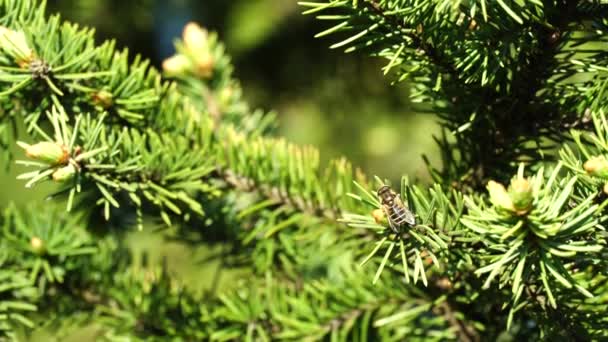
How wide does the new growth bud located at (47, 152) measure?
Maybe 6 mm.
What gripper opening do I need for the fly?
It's about 5 mm across.
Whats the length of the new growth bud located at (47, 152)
14 mm.
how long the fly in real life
I make the fly about 12 mm.
